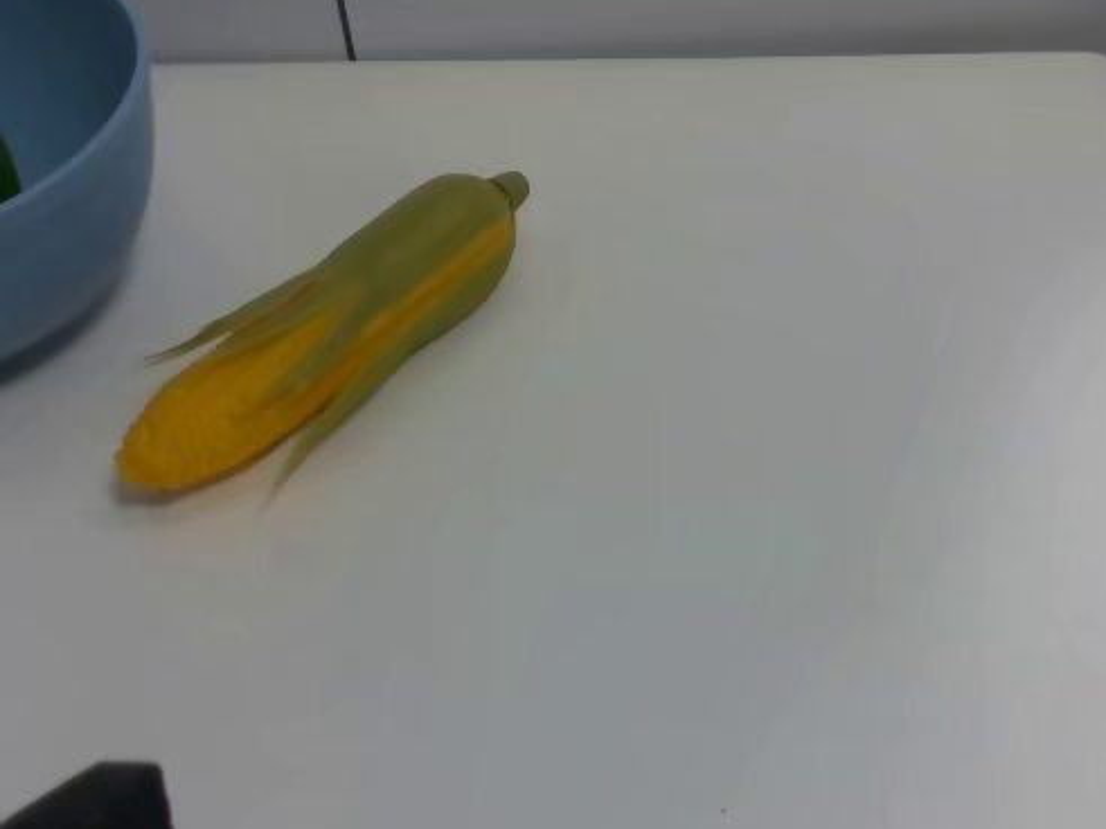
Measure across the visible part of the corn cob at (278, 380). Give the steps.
True span: about 17.2 cm
Edge pixels: (122, 480), (515, 229)
Apparent span = sqrt((515 - 122)^2 + (480 - 229)^2) = 466 px
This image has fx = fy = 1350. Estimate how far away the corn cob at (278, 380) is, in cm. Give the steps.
Distance from the camera = focal length * true span / apparent span = 1350 * 17.2 / 466 = 49.8 cm
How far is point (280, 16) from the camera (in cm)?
62.0
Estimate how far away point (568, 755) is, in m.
0.400
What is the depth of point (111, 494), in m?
0.466
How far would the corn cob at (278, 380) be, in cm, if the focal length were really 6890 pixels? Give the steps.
Distance from the camera = focal length * true span / apparent span = 6890 * 17.2 / 466 = 254.3 cm
